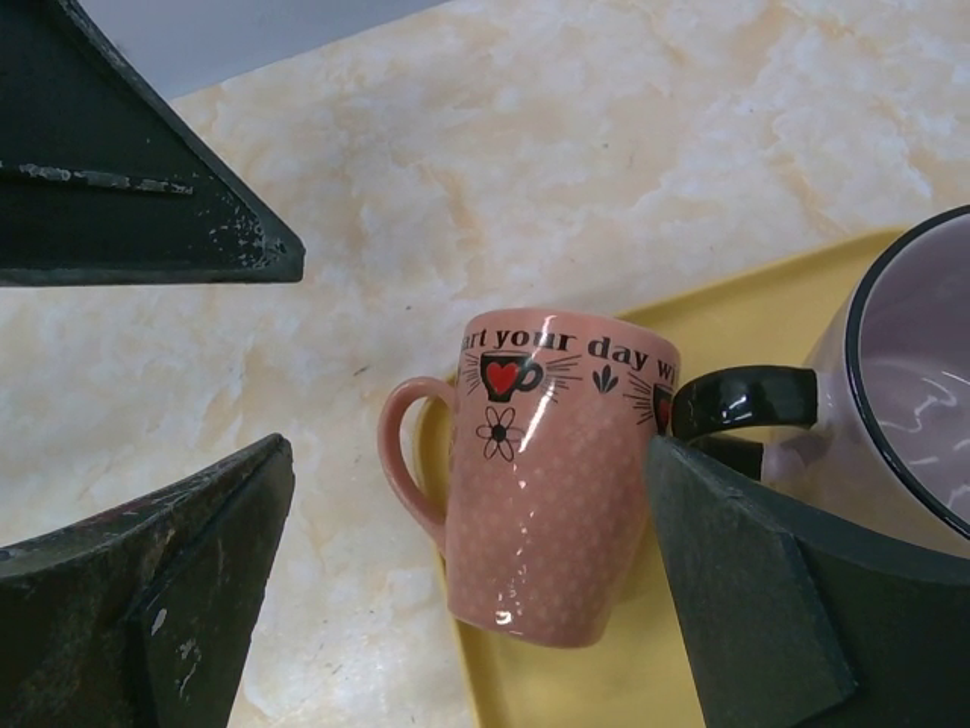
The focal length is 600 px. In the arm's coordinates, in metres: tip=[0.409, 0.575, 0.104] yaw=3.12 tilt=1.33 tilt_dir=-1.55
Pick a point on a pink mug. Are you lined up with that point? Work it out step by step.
Pink mug: at (556, 398)
Going straight down, the gripper lands at: (477, 464)
Error right in the image: about 0.023 m
Error up in the image: about 0.014 m
Image right, in the arm's axes = (cos(yaw), sin(yaw)) = (cos(3.12), sin(3.12)) = (-1.000, 0.022)
Image up, in the arm's axes = (-sin(yaw), cos(yaw)) = (-0.022, -1.000)
Move = error right * image right + error up * image up = 0.023 * (-1.000, 0.022) + 0.014 * (-0.022, -1.000) = (-0.023, -0.013) m
Target = tip + move = (0.409, 0.575) + (-0.023, -0.013) = (0.386, 0.562) m
Length of the move = sqrt((-0.023)^2 + (-0.013)^2) = 0.026 m
Lined up (within 0.02 m)? 0.026 >= 0.02, so no
